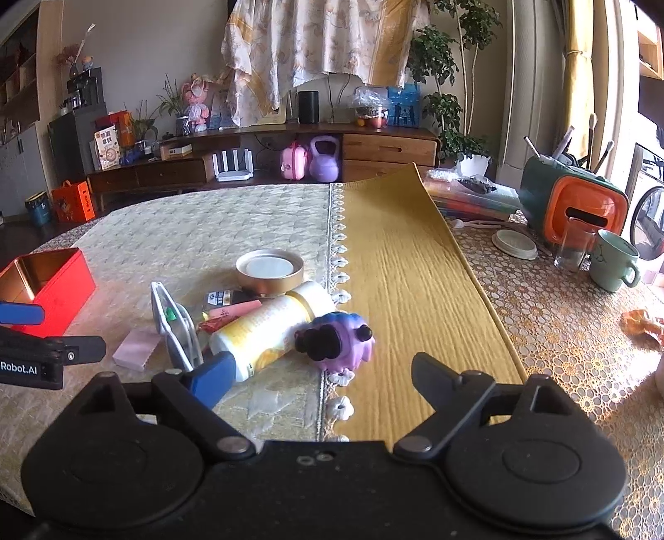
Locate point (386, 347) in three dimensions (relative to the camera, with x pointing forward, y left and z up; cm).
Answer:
(27.0, -5.5, -5.7)

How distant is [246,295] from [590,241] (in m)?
0.507

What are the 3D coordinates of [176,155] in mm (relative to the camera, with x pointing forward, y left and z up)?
(1703, 957, 824)

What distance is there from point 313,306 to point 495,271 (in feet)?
0.894

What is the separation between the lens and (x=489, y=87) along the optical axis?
128.7 centimetres

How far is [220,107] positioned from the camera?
1725 mm

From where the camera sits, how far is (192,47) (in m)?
1.477

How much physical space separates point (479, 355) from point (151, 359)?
306mm

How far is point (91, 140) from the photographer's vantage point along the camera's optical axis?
67.36 inches

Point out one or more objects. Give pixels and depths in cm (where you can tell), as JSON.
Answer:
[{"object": "purple toy", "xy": [337, 340], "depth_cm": 21.5}, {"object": "yellow runner", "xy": [411, 269], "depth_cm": 37.6}, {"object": "orange-green holder", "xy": [576, 207], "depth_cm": 36.5}, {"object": "open red tin box", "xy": [45, 286]}, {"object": "round gold tin lid", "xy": [270, 269], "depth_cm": 33.6}, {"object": "green mug", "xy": [614, 259]}]

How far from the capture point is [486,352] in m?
0.259

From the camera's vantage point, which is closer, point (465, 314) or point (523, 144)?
point (465, 314)

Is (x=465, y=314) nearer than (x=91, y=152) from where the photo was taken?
Yes

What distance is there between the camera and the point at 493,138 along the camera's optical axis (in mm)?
1447

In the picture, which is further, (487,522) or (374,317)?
(374,317)

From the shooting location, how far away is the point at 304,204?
55.1 cm

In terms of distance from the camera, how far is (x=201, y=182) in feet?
5.734

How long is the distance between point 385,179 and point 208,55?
71.04 inches
